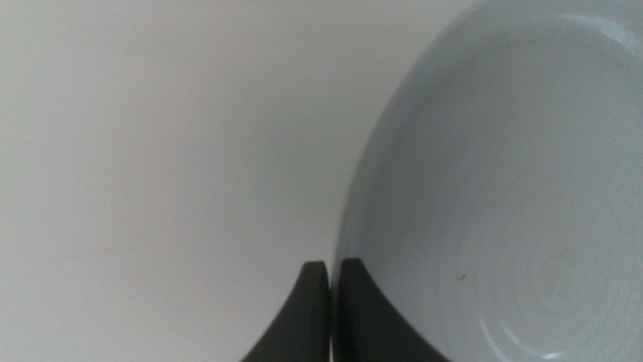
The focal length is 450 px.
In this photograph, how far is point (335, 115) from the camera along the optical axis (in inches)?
9.23

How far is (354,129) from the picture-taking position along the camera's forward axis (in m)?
0.237

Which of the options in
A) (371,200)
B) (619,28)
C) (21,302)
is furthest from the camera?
(21,302)

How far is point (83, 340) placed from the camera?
0.194 m

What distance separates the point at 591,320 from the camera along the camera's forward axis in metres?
0.169

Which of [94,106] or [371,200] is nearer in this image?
[371,200]

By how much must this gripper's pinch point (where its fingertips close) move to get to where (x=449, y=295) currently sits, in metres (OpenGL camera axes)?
(0.039, -0.007, -0.033)

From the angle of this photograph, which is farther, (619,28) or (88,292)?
(88,292)

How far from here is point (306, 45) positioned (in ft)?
0.758

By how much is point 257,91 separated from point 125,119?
62mm

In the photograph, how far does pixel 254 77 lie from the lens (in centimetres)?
22.2

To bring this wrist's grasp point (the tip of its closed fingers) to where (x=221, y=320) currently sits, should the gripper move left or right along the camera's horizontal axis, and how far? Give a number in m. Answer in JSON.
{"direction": "left", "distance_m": 0.050}

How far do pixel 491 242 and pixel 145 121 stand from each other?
155 millimetres

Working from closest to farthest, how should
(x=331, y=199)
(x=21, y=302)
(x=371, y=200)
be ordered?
(x=371, y=200) < (x=21, y=302) < (x=331, y=199)

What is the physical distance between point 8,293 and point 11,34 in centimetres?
10.9

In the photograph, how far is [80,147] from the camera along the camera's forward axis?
0.199 meters

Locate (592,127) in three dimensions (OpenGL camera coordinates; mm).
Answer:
(98, 20, -165)

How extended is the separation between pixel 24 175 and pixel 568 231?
21.6cm

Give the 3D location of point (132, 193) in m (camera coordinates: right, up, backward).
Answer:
(-0.084, -0.005, -0.203)

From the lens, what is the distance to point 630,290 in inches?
6.89

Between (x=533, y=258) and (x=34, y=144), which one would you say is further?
(x=34, y=144)

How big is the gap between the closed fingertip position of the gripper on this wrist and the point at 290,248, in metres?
0.105

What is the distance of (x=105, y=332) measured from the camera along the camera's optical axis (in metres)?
0.197

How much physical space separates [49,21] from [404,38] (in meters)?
0.172

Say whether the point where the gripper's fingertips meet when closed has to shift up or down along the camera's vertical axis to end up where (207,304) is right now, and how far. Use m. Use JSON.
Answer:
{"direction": "down", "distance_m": 0.025}

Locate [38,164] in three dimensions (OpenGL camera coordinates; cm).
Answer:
(-11.9, 0.7, -19.4)

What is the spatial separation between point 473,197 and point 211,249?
0.120 metres
